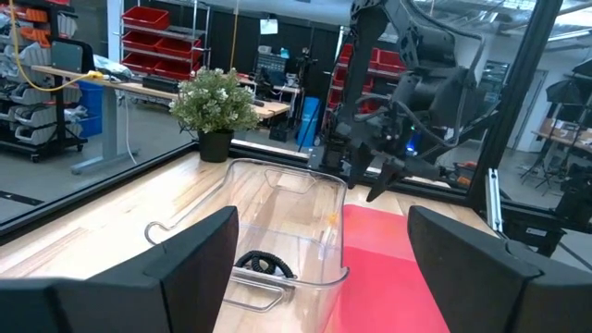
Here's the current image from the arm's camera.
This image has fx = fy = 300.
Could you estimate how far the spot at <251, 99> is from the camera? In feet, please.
2.3
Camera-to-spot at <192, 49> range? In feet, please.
10.2
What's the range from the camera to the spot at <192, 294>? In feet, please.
0.2
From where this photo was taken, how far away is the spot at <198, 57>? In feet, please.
10.6
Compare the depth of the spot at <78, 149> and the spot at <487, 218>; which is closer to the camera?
spot at <487, 218>
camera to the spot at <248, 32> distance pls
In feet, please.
12.0
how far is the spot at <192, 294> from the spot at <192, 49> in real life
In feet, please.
11.4
